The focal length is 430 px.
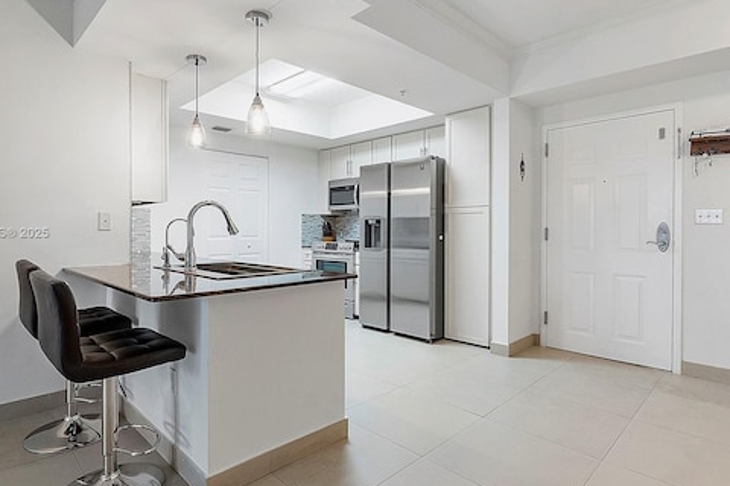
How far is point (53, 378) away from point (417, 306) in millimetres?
3023

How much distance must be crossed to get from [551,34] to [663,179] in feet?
4.76

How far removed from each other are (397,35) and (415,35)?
0.62 feet

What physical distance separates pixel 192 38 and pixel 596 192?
342cm

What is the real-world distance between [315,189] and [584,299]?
3749 millimetres

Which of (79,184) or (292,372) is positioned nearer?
(292,372)

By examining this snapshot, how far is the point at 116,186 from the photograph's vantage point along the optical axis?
280 centimetres

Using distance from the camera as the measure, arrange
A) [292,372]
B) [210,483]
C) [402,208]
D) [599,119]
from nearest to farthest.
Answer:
1. [210,483]
2. [292,372]
3. [599,119]
4. [402,208]

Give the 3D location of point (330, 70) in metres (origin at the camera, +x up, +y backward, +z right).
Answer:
(1.28, -3.13, -0.26)

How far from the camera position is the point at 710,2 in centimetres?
288

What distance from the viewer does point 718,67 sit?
3159 mm

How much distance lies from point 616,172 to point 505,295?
4.55ft

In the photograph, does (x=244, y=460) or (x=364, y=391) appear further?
(x=364, y=391)

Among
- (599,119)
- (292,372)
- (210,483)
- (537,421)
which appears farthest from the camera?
(599,119)

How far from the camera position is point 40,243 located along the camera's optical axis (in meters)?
2.48

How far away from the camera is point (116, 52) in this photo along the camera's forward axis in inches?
105

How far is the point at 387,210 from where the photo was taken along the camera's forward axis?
182 inches

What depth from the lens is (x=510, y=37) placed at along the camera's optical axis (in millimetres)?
3446

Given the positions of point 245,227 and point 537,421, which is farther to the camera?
point 245,227

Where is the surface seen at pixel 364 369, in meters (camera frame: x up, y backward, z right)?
(-1.00, -3.43, -0.01)

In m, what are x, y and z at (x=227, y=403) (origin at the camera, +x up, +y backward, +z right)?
(-0.68, -1.81, -0.59)

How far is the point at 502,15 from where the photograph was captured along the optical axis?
3119mm

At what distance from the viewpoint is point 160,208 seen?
14.9ft
